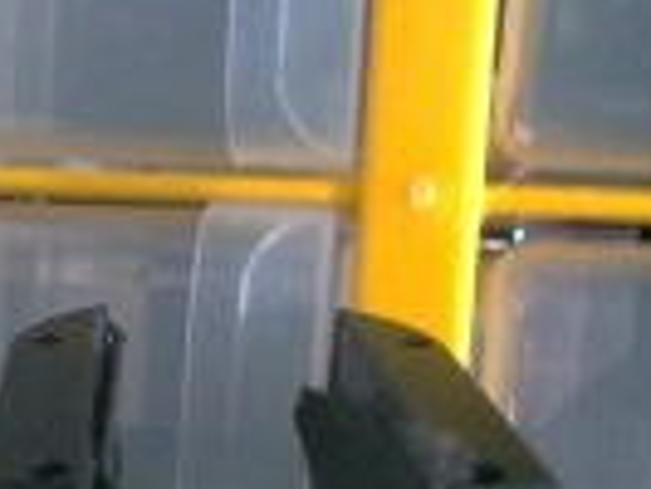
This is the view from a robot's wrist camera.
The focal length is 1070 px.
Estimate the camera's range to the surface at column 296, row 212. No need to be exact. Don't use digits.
one hundred twelve millimetres
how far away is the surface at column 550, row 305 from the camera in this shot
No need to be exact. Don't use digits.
one hundred eighteen millimetres
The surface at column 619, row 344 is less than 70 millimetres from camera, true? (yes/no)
no
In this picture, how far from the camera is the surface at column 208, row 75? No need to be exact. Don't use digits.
one hundred seventeen millimetres
